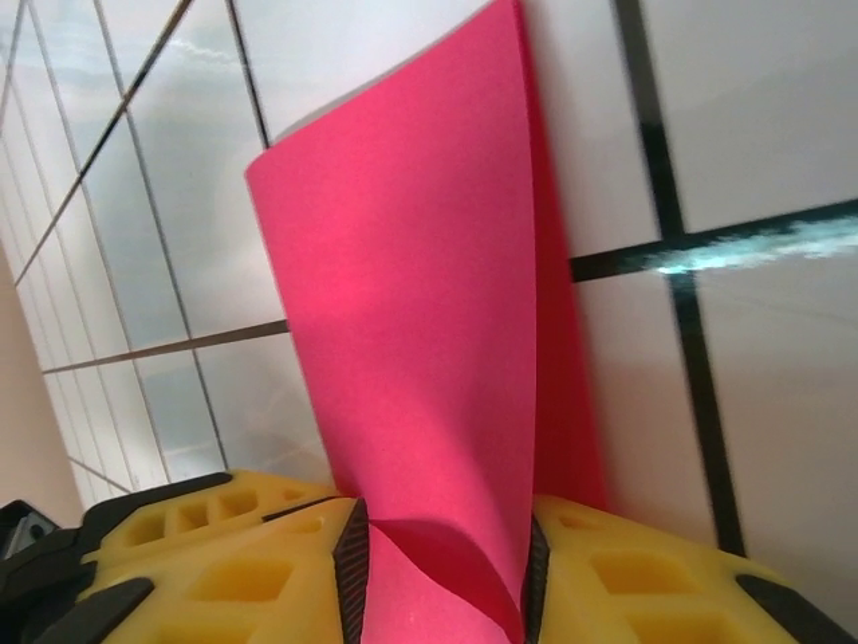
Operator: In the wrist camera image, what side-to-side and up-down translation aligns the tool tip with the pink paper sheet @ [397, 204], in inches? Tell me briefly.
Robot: Approximately 0 inches to the left and 2 inches up.
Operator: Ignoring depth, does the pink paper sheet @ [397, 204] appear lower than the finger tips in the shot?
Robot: No.
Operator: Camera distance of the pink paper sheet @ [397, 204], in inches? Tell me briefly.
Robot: About 4 inches from the camera.
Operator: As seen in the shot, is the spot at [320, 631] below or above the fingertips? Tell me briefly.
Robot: The spot at [320, 631] appears below the fingertips in the shot.
